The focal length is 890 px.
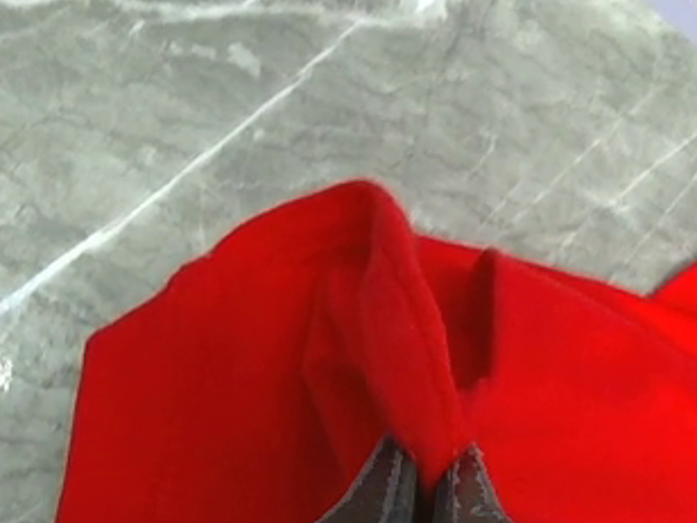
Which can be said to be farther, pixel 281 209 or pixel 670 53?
pixel 670 53

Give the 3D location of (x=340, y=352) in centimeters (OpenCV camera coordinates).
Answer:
(-0.1, 2.0, 19.3)

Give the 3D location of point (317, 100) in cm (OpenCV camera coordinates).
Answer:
(-0.7, -4.0, 23.1)

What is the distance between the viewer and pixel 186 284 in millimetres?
211

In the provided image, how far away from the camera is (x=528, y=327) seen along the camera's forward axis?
0.21m

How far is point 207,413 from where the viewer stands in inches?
7.90

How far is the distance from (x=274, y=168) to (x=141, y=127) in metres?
0.03

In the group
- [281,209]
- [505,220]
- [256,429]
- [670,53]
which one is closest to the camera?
[256,429]

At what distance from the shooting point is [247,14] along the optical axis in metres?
0.23

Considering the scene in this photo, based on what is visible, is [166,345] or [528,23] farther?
[528,23]

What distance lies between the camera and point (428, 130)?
239mm

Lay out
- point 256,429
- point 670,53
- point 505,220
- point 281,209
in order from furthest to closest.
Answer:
point 670,53 > point 505,220 > point 281,209 > point 256,429

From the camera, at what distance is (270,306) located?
20.6cm

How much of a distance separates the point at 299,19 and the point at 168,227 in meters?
0.06

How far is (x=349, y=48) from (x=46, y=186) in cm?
8.2

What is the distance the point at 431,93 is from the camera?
0.24 meters

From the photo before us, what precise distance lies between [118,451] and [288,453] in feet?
0.12

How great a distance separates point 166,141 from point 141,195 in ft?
0.05

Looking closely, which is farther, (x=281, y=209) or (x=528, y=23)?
(x=528, y=23)

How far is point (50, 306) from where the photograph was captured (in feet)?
0.67

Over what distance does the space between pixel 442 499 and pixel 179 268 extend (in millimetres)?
119

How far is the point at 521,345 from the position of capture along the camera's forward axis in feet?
0.70

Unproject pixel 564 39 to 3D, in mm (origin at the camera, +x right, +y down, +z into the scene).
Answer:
(63, -64, 258)
